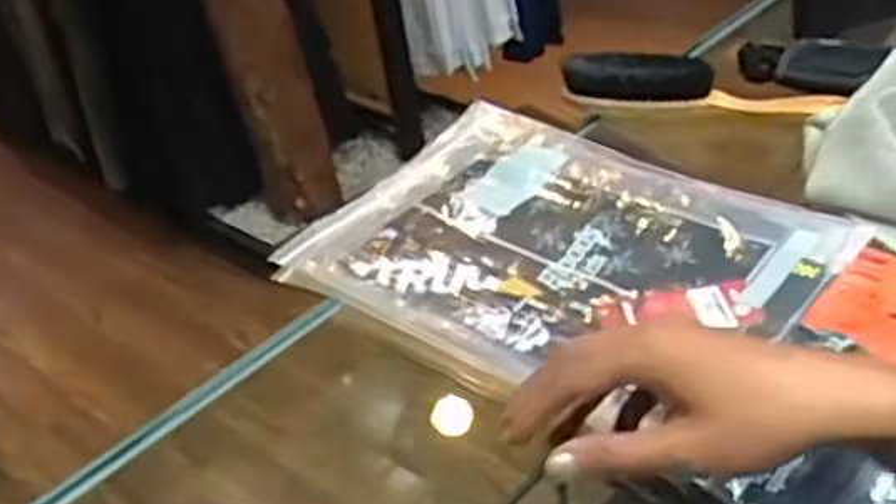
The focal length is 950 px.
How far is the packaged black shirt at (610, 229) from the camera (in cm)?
65.8
